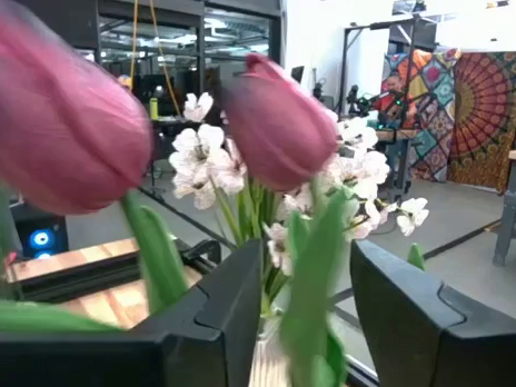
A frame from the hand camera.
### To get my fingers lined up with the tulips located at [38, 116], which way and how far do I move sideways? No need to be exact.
Left: 2 inches.

